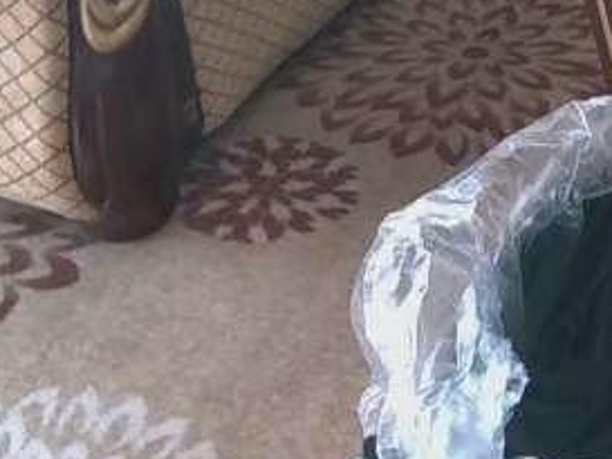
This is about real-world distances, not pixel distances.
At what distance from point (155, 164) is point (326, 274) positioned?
215 millimetres

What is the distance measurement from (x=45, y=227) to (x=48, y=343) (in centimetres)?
18.8

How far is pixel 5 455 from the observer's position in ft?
2.492

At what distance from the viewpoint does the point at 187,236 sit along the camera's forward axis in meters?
0.986

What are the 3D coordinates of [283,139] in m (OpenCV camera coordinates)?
(-0.026, -0.112, 1.127)

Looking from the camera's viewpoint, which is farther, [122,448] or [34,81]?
[34,81]

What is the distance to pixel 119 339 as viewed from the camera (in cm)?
86.3

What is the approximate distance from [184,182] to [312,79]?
28.1 cm

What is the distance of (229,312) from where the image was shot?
0.881 m

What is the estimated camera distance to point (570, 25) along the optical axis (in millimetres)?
1309

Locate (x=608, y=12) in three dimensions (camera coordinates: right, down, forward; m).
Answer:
(0.270, -0.194, 0.769)

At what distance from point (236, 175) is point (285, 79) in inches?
9.21

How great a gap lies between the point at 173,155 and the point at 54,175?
147 mm

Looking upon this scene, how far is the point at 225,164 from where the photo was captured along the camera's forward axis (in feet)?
3.575

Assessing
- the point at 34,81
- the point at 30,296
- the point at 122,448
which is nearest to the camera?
the point at 122,448

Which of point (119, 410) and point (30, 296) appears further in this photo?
point (30, 296)

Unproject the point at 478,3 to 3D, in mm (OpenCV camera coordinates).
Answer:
(278, -362, 1402)

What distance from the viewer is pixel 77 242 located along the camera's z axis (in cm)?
98.5

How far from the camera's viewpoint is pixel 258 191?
104.2 centimetres

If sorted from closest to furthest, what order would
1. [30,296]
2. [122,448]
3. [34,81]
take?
[122,448] < [34,81] < [30,296]

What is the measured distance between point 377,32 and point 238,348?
26.47 inches

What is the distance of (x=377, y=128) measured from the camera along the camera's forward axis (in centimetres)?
113.1
